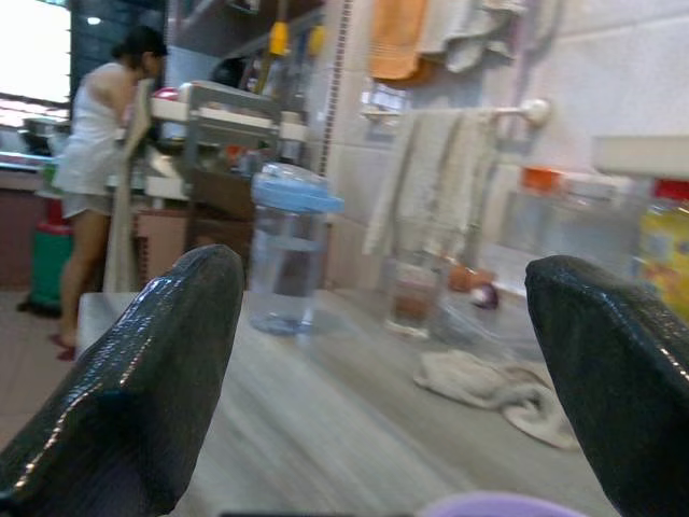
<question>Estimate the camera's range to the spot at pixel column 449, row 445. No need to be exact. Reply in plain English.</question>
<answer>Depth: 37 centimetres.</answer>
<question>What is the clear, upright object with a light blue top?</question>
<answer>A plastic water bottle</answer>
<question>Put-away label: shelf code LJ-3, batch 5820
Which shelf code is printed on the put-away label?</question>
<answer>LJ-3</answer>
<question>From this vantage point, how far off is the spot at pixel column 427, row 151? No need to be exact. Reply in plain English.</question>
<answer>About 101 centimetres.</answer>
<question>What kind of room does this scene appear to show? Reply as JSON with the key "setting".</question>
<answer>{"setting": "kitchen"}</answer>
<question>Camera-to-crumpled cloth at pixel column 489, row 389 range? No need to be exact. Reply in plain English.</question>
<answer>The camera is 46 centimetres from the crumpled cloth at pixel column 489, row 389.</answer>
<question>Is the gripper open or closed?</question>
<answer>The gripper is open.</answer>
